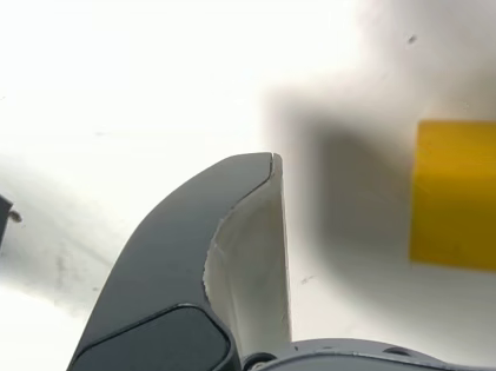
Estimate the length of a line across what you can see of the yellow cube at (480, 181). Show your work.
Physical size ≈ 5.3 cm
Opposite edges: (470, 268), (487, 123)
Size in the image = √((487 - 470)² + (268 - 123)²) = 146 px
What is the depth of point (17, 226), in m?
0.290
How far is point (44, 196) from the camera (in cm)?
26.7
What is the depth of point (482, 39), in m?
0.157
